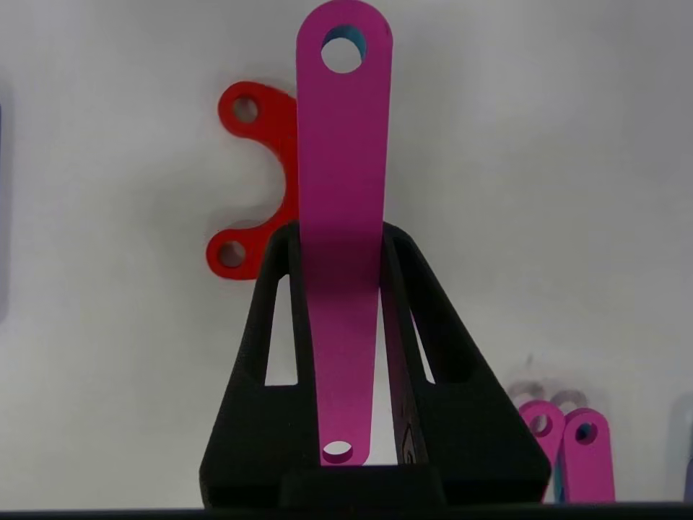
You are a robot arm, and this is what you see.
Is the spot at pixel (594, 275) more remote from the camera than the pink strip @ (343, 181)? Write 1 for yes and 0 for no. 1
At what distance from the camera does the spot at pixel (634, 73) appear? 192mm
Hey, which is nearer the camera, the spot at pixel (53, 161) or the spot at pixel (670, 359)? the spot at pixel (53, 161)
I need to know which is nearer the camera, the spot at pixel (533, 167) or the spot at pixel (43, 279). the spot at pixel (43, 279)
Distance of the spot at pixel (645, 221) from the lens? 200mm
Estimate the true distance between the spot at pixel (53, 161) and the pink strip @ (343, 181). 113mm
